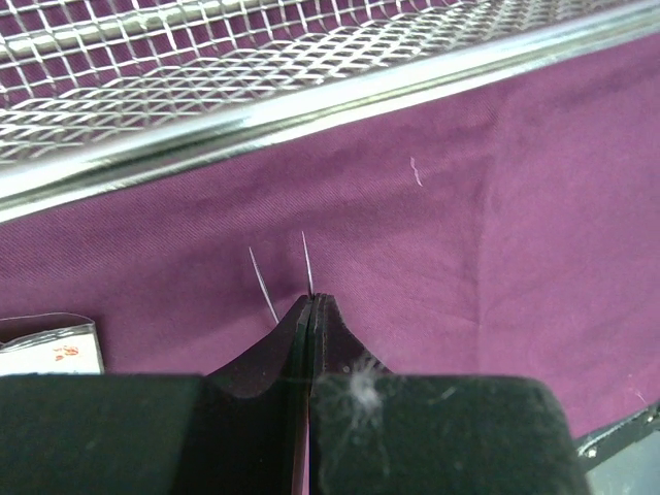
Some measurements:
Estimate how far point (443, 185) lies from point (37, 360) in the physical scene.
roughly 0.152 metres
Estimate the distance from the camera to point (36, 43).
roughly 0.093 metres
How much distance lies between point (149, 242) and point (36, 43), point to point?
roughly 0.057 metres
Check whether the distance from the camera to point (219, 342) is below 0.2 metres. (yes/no)
yes
Point (37, 360) and point (602, 40): which is further from the camera?
point (37, 360)
Any idea how far point (482, 52) is from point (602, 40)?
roughly 0.027 metres
